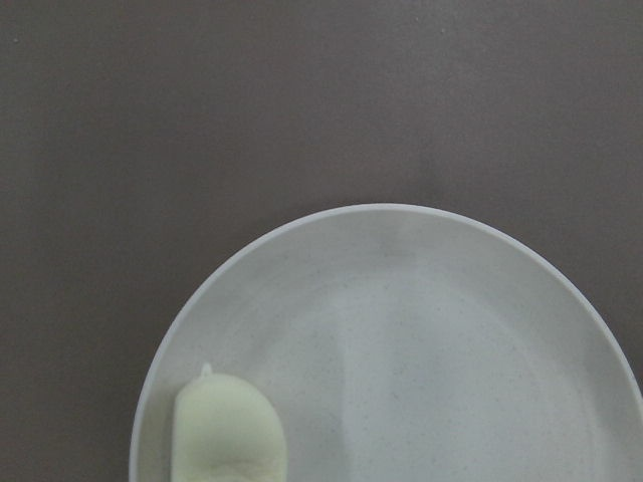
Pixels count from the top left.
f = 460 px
Guess how far the surface at column 267, row 22 is from the lens.

241 millimetres

The surface at column 70, row 34 — depth?

244 millimetres

What distance separates the surface at column 352, row 436 from the camera?

197 millimetres

Can you tell how far the surface at column 238, row 64 is from the camera?

237 millimetres

